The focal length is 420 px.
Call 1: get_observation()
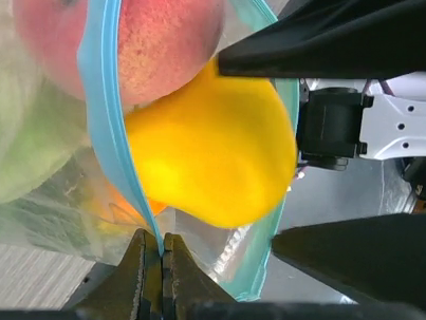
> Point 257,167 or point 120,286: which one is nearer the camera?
Point 120,286
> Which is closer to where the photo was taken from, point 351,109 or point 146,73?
Point 146,73
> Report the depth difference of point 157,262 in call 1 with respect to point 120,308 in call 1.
About 33 mm
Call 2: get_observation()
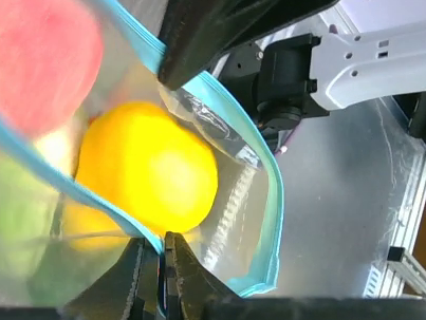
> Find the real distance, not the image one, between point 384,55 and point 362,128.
About 391 mm
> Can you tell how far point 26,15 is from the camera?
About 157 mm
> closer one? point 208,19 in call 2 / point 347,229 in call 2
Point 208,19 in call 2
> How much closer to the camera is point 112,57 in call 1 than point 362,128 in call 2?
648 mm
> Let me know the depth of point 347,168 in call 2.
About 724 mm
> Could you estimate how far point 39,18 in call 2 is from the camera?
About 158 mm
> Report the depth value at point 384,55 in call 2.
About 389 mm
